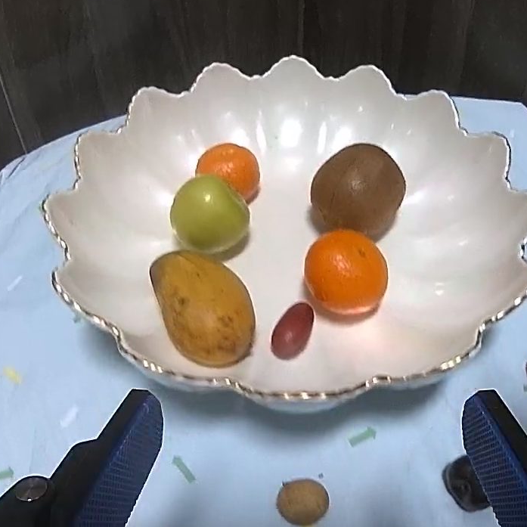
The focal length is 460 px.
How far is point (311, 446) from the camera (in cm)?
21.7
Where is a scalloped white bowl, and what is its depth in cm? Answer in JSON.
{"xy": [462, 227], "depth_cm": 28.8}
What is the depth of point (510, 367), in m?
0.25
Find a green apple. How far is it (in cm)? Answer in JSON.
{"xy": [210, 218], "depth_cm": 26.0}
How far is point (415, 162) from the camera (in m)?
0.33
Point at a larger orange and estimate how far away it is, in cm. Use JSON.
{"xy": [345, 265], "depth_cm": 23.8}
